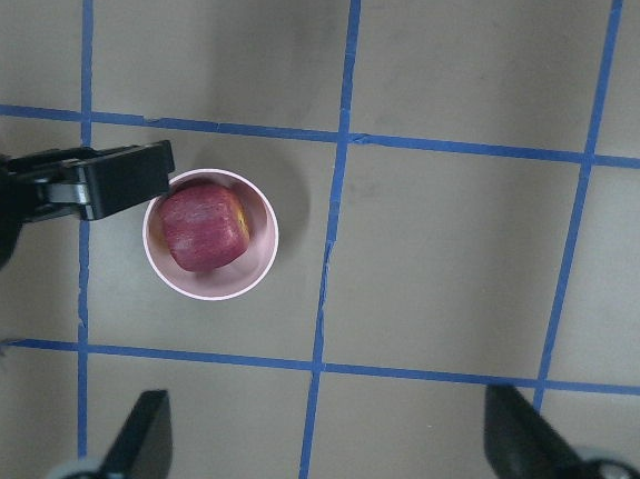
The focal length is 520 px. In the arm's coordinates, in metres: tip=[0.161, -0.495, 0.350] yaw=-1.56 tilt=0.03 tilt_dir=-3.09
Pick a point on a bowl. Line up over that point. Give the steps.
Bowl: pixel (233, 279)
Going straight down, the gripper lands at: (300, 223)
Error right in the picture ≈ -0.065 m
Error up in the picture ≈ -0.046 m
Picture right, in the arm's axes = (cos(yaw), sin(yaw)) = (cos(-1.56), sin(-1.56)) = (0.011, -1.000)
Picture up, in the arm's axes = (-sin(yaw), cos(yaw)) = (1.000, 0.011)
Move = error right · picture right + error up · picture up = -0.065 · (0.011, -1.000) + (-0.046) · (1.000, 0.011) = (-0.047, 0.064) m
Target = tip + move = (0.161, -0.495) + (-0.047, 0.064) = (0.114, -0.431) m
Distance to move = √((-0.047)² + 0.064²) = 0.079 m
Lined up before the move (within 0.02 m)? 0.079 ≥ 0.02, so no
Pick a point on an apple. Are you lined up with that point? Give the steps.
Apple: pixel (206, 229)
Going straight down, the gripper lands at: (300, 223)
Error right in the picture ≈ -0.082 m
Error up in the picture ≈ 0.007 m
Picture right, in the arm's axes = (cos(yaw), sin(yaw)) = (cos(-1.56), sin(-1.56)) = (0.011, -1.000)
Picture up, in the arm's axes = (-sin(yaw), cos(yaw)) = (1.000, 0.011)
Move = error right · picture right + error up · picture up = -0.082 · (0.011, -1.000) + 0.007 · (1.000, 0.011) = (0.006, 0.082) m
Target = tip + move = (0.161, -0.495) + (0.006, 0.082) = (0.167, -0.413) m
Distance to move = √(0.006² + 0.082²) = 0.082 m
Lined up (within 0.02 m)? 0.082 ≥ 0.02, so no
